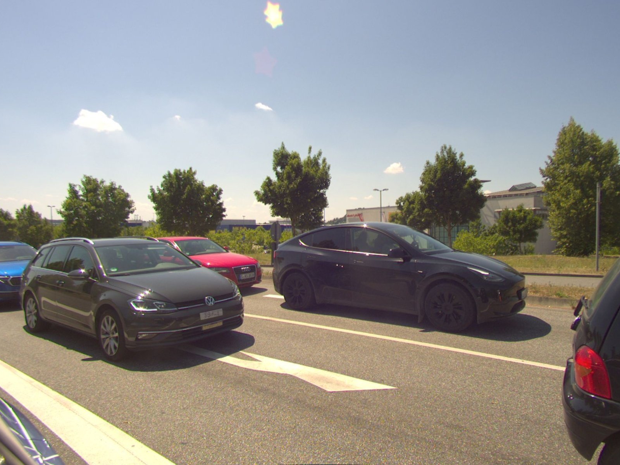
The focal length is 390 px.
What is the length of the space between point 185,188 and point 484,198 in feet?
88.3

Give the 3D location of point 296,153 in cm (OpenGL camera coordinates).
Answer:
(-102, 579, -2935)

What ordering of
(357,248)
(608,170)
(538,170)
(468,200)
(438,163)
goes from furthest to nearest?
(468,200) > (438,163) > (538,170) > (608,170) > (357,248)

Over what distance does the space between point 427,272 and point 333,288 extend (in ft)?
5.51

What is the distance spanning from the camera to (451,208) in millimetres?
28801

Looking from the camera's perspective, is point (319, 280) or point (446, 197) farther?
point (446, 197)

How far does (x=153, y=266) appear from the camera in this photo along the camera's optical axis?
21.7 feet

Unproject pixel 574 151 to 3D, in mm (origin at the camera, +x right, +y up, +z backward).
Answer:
(16155, 4805, -22970)

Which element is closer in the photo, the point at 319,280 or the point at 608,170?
the point at 319,280

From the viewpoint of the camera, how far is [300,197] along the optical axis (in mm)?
28199

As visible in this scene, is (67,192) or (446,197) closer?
(446,197)

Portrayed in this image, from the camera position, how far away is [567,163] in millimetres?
22908

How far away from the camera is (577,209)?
22.0 meters

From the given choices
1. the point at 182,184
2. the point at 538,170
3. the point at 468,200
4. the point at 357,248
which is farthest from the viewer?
the point at 182,184

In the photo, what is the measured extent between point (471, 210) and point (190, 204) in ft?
83.0

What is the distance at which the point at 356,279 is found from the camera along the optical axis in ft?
21.5

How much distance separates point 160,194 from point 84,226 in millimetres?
11755

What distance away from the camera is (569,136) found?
22.6 m

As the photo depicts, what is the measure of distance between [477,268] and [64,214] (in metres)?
44.8

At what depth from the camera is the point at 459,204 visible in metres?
28.6

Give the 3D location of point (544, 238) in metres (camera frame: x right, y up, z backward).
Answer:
(47.72, -1.14, -76.65)

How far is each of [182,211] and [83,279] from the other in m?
34.5

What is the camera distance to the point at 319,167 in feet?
97.2
